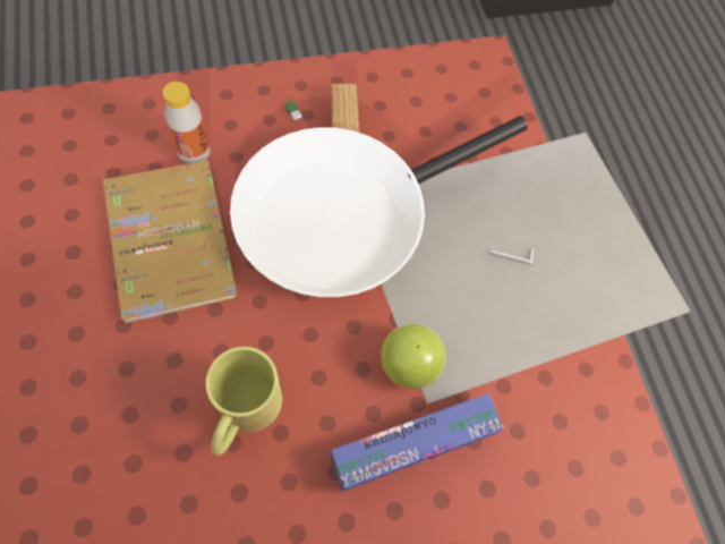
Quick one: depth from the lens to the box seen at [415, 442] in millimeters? ~653 millimeters
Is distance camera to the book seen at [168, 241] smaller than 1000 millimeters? yes
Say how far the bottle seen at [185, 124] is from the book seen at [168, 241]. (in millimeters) ~146 millimeters
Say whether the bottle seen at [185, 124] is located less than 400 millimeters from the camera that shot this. no
